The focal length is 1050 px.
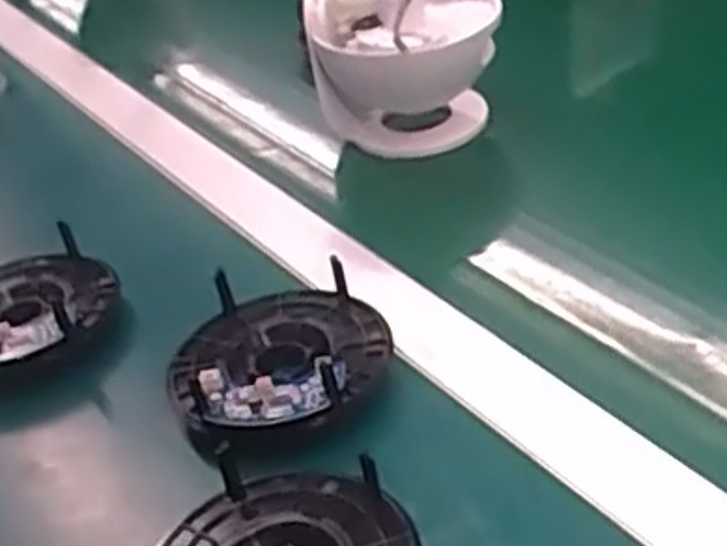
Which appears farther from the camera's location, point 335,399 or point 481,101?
point 481,101

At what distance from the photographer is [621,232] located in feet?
3.873

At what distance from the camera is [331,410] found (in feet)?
1.468

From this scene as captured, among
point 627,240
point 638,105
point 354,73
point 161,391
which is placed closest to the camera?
point 161,391

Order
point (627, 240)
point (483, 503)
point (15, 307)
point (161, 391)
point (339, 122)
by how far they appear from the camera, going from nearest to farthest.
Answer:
1. point (483, 503)
2. point (161, 391)
3. point (15, 307)
4. point (339, 122)
5. point (627, 240)

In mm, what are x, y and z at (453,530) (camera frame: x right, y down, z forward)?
(35, 101, 410)

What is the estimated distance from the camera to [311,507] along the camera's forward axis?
0.404m

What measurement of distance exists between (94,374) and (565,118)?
67.9 cm

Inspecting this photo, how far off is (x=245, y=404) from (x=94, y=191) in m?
0.331

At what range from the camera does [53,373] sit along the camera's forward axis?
1.674ft

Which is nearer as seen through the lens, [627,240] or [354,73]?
[354,73]

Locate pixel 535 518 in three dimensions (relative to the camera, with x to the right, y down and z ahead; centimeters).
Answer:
(6.6, 9.5, 40.3)

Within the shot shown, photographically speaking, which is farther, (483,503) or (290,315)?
(290,315)

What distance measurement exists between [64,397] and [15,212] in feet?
1.003

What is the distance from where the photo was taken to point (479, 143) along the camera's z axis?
0.668m

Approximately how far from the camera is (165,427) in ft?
1.623

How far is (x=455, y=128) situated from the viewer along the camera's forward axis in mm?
673

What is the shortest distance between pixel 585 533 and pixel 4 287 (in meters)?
0.337

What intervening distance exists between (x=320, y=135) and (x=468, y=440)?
0.327 metres

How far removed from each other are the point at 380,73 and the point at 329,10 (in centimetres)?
7.0

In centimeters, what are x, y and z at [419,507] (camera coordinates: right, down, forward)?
(2.2, 9.4, 41.9)

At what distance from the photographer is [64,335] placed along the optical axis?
0.516 metres

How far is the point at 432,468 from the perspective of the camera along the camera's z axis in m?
0.429
